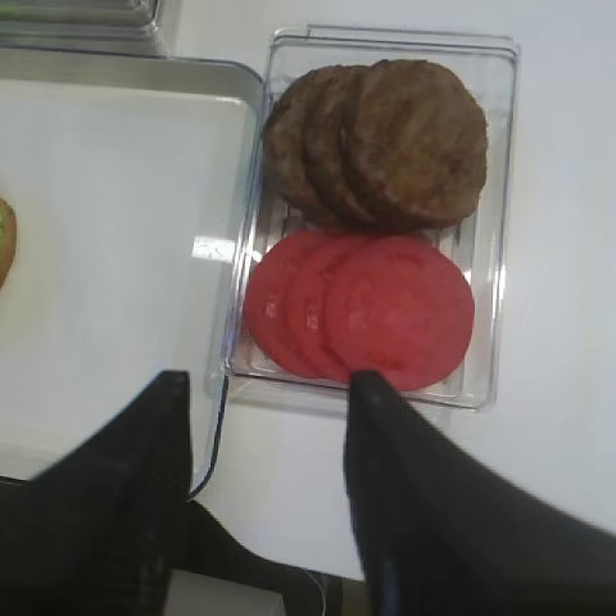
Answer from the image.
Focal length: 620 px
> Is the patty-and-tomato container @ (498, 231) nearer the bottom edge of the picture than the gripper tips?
No.
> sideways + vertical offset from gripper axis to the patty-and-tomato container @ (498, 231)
It's 12.9 centimeters to the right and 2.5 centimeters down.
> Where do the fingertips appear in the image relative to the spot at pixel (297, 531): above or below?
The fingertips appear above the spot at pixel (297, 531) in the image.
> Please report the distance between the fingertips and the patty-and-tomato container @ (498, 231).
About 27.2 centimeters straight-line.
